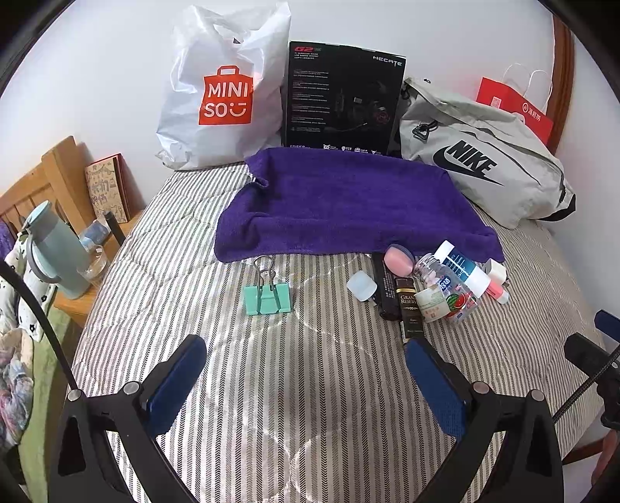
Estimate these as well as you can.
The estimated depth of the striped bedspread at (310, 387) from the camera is 17 cm.
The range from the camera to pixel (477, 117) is 30 cm.
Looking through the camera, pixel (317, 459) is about 13 cm away.
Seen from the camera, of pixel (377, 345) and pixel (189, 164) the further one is pixel (189, 164).
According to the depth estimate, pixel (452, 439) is 13 cm from the camera.
